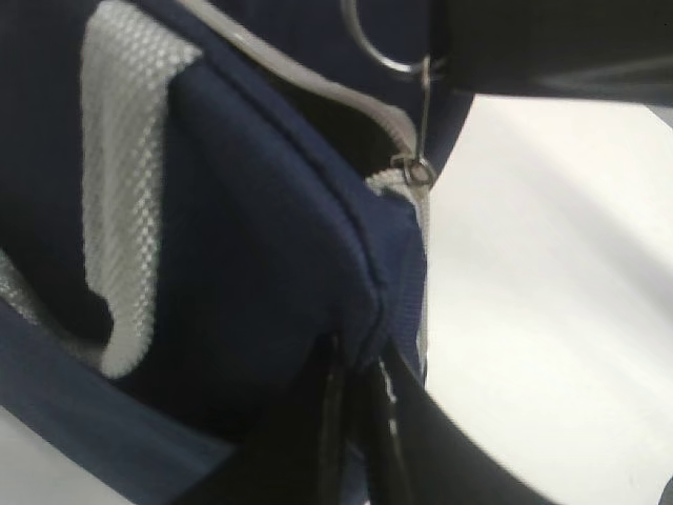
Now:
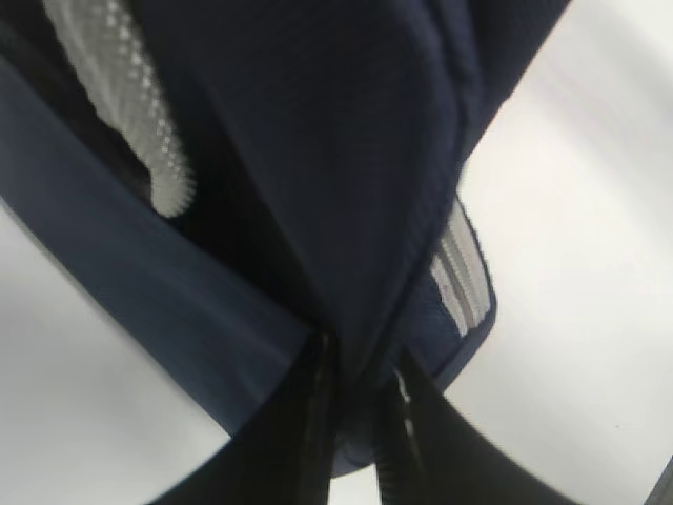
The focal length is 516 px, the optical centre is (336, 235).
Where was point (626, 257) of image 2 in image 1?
[564, 397]
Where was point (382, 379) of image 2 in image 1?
on the gripper
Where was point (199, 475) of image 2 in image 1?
on the gripper
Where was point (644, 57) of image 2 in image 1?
[553, 202]
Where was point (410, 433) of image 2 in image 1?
on the gripper
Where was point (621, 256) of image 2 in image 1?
[560, 396]
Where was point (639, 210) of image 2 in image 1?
[571, 348]
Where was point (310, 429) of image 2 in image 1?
on the gripper
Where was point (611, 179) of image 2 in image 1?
[539, 319]
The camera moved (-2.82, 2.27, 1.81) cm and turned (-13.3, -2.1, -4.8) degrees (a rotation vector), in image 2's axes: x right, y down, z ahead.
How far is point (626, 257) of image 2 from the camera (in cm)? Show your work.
Match in image 1: (564, 397)
Lens distortion: small
With the camera's turn undone = (564, 397) rotated by (13.3, 2.1, 4.8) degrees = (566, 292)
Shift in x = 566 - 626 = -60 px
Pixels from centre = 566 - 336 = 230 px
Depth = (focal length * move right - pixels from centre * move ahead) / shift = (516 * (-2.82) - 230 * 1.81) / (-60) = (-1455.12 - 416.3) / (-60) = -1871.42 / (-60) = 31.2 cm
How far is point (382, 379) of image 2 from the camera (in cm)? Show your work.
Match in image 1: it moves with the camera, so can't triangulate
Depth ≈ 9.7 cm
